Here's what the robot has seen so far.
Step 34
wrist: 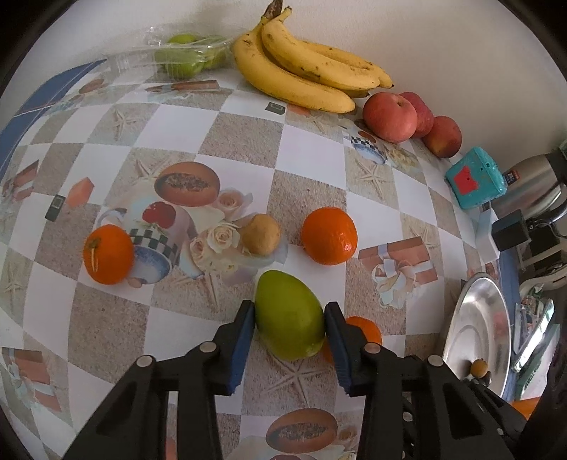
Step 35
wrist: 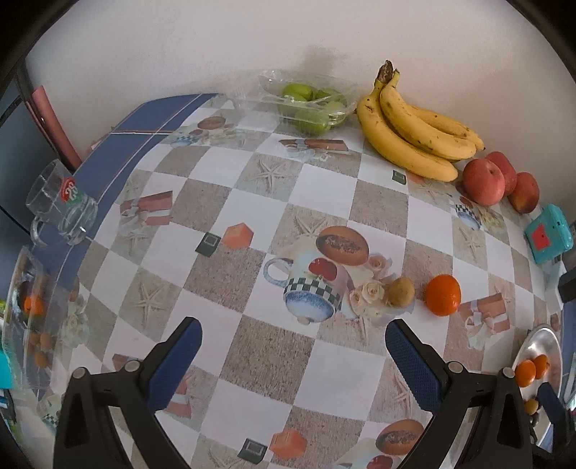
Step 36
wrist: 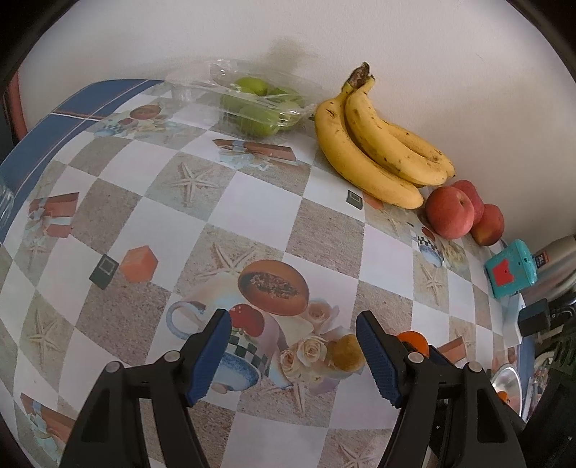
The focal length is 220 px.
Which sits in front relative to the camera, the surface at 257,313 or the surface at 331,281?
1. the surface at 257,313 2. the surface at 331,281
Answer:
1.
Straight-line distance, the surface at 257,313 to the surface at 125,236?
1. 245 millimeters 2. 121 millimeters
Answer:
2.
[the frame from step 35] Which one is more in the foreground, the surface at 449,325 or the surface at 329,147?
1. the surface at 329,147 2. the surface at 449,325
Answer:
2.
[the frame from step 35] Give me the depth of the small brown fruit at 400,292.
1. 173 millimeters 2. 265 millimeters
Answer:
1.
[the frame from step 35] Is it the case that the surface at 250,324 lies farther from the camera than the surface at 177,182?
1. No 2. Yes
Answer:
1.
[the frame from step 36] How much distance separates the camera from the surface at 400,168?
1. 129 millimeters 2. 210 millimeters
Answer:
2.
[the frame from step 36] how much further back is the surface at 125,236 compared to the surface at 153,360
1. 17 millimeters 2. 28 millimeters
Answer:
2.
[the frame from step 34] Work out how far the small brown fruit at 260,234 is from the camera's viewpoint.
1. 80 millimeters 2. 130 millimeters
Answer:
2.
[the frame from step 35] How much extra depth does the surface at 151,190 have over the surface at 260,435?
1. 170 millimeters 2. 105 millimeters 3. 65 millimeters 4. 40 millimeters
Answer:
2.
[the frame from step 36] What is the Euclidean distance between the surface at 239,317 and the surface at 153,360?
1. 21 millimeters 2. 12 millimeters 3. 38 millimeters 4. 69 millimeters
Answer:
4.
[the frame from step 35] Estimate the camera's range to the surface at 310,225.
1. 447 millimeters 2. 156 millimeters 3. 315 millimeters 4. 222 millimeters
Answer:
4.
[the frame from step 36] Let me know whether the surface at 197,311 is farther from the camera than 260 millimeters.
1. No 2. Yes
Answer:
1.
